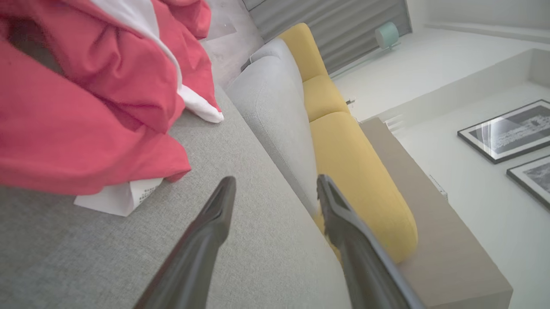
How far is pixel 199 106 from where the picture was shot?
24.3 cm

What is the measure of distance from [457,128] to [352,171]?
4.092 feet

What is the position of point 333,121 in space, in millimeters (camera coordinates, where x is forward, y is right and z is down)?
(1580, 443, -317)

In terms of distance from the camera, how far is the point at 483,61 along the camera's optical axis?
1.706m

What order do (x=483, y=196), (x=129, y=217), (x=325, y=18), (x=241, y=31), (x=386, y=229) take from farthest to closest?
(x=325, y=18) > (x=241, y=31) > (x=483, y=196) > (x=386, y=229) > (x=129, y=217)

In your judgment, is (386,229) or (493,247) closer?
(386,229)

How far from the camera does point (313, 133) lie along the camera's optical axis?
5.165ft

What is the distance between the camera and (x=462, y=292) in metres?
0.737

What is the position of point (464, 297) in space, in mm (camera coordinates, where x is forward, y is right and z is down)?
(725, 695, 493)

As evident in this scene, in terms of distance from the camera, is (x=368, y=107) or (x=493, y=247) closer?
(x=493, y=247)

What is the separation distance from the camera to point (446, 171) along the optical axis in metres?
1.382

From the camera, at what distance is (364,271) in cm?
6.0

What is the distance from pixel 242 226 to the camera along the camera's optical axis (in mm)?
264

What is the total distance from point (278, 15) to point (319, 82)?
1.585 metres

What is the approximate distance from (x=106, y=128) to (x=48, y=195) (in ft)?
0.181

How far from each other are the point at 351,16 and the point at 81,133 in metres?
3.954

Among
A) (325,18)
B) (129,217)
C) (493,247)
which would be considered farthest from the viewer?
(325,18)

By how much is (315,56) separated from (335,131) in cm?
166.2

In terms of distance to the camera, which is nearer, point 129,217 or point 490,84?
point 129,217

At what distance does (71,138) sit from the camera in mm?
101

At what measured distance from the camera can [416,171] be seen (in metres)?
1.252

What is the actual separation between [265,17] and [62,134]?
3.813 metres

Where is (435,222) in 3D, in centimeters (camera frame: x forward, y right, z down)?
(97.6, 76.6, 27.9)
